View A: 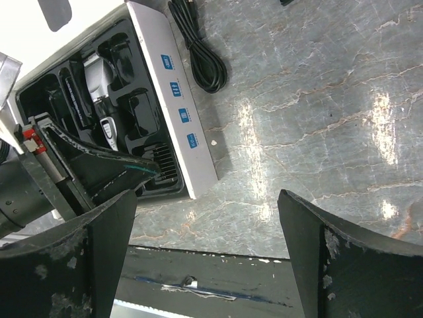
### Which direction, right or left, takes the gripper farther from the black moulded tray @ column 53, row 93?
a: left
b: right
b

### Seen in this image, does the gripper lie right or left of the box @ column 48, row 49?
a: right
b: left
a

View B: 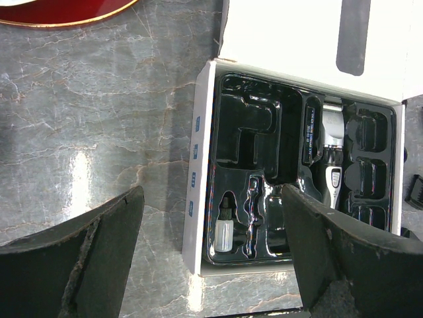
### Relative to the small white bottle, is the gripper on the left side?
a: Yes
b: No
a

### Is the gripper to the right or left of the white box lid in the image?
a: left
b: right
a

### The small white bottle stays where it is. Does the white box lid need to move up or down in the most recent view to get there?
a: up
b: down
b

